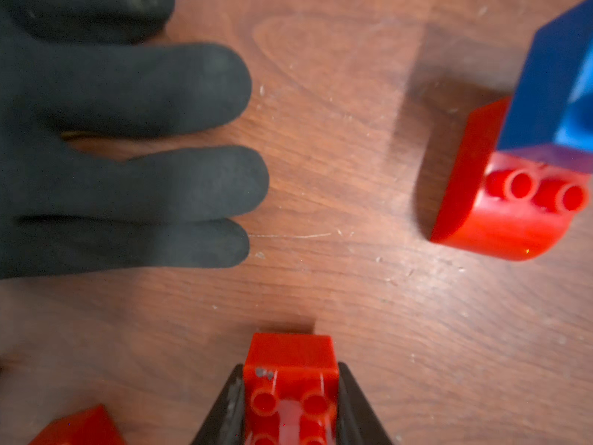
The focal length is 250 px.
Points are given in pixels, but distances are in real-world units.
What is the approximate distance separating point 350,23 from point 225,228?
3.22 inches

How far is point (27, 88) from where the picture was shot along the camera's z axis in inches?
2.87

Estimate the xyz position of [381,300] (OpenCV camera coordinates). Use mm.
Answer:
(37, 32, 109)

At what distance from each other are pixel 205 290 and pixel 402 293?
0.09 metres

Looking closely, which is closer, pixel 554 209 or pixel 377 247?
pixel 554 209

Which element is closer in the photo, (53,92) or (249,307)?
(53,92)

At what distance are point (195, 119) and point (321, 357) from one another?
3.31 inches

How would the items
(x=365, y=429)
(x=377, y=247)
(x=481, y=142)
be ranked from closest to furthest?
(x=365, y=429) → (x=481, y=142) → (x=377, y=247)

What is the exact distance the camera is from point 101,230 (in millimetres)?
82

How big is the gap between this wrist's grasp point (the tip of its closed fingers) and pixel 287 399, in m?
0.01

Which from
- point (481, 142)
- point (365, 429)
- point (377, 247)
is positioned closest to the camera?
point (365, 429)

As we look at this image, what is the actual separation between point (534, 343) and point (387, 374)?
65 millimetres

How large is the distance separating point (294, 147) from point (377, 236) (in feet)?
0.16

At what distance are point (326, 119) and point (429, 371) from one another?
0.11 meters

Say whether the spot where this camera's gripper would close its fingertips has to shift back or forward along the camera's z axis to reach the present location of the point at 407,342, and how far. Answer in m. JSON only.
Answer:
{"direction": "forward", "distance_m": 0.018}

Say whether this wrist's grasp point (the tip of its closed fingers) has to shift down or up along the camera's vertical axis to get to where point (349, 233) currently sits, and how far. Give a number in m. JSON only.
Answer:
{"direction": "up", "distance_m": 0.048}

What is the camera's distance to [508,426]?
0.389ft

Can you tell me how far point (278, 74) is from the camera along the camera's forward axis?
94 mm

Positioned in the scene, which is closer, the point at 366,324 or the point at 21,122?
the point at 21,122

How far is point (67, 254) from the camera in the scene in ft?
0.28

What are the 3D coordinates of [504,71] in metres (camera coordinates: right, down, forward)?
(0.075, -0.051, 0.092)

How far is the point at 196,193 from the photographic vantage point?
7.6 centimetres

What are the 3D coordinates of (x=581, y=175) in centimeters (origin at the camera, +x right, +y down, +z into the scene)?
(8.5, -1.3, 7.6)

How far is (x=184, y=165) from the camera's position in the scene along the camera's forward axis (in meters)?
0.08

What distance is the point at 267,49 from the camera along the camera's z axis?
9.3cm

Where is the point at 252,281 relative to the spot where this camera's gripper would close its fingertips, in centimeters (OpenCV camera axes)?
(-1.8, -2.8, 1.4)

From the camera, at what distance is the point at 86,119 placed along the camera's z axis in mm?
79
